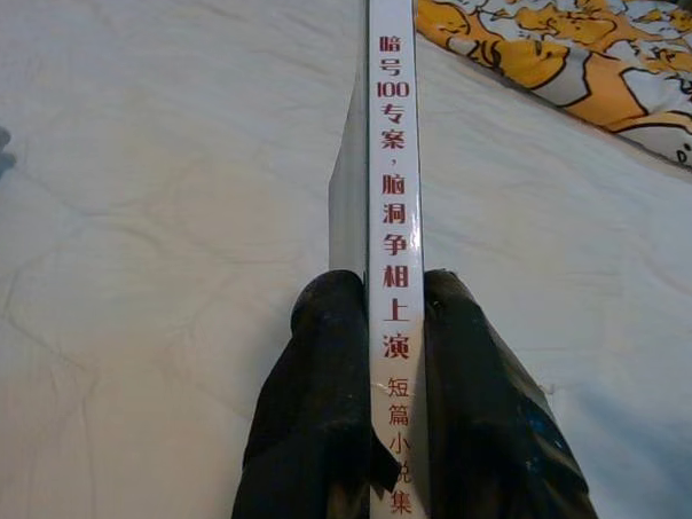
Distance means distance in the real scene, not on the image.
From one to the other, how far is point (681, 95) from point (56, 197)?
73.9cm

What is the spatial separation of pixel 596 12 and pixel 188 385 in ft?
3.581

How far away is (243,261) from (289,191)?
0.306 ft

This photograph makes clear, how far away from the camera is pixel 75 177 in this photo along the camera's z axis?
357mm

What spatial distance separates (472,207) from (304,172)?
0.549 feet

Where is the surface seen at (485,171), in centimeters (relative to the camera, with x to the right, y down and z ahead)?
(15.1, -9.5, 50.6)

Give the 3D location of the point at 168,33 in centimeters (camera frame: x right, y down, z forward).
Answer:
(-20.6, -26.3, 54.1)

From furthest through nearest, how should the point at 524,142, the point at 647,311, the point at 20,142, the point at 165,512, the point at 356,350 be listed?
the point at 524,142
the point at 647,311
the point at 20,142
the point at 165,512
the point at 356,350

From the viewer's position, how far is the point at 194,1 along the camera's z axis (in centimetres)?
61.4

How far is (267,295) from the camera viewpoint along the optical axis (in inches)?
12.80

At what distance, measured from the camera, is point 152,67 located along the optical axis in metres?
0.486

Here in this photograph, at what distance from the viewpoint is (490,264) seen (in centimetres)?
41.1

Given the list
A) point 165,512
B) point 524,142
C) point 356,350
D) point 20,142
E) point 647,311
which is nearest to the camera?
point 356,350

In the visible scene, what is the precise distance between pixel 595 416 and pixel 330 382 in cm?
33.8

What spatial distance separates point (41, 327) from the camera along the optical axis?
26.9 centimetres

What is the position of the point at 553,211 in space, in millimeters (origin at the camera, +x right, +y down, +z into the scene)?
(217, -50, 487)

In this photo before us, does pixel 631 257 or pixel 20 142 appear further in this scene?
pixel 631 257

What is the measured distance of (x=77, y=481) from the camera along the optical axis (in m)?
0.224

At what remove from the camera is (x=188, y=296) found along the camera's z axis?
308mm

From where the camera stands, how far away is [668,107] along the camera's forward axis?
24.13 inches

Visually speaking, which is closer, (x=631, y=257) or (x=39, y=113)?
(x=39, y=113)

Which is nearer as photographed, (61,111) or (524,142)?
(61,111)

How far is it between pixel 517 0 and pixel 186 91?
750 millimetres
